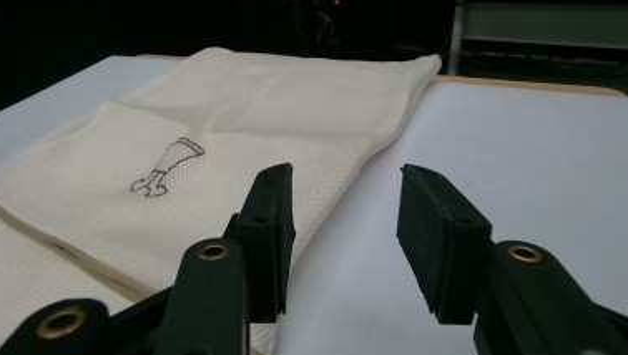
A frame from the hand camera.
How far does pixel x=578, y=158 lie from the point of view of this shot?
a: 0.133 meters
b: 0.290 meters
c: 0.061 meters
d: 0.634 meters
Answer:
b
From pixel x=308, y=87, how far is pixel x=271, y=256?
a: 0.390 meters
b: 0.273 meters
Answer:
a
Estimate the camera's range to pixel x=271, y=256.
a: 0.047 meters
b: 0.075 meters
Answer:
b
Can you tell how far pixel x=40, y=175 is from the camera?
a: 0.692 meters
b: 0.115 meters
c: 0.380 meters
d: 0.209 meters
Answer:
c
Does pixel x=366, y=199 lie beyond 0.6 meters of the camera?
a: No
b: Yes
Answer:
a
Range to pixel x=570, y=339?
a: 0.083 meters
b: 0.050 meters
c: 0.030 meters
d: 0.018 meters
Answer:
b
Distance of pixel x=308, y=87 from the lens?
a: 0.752 meters
b: 0.444 meters
Answer:
b
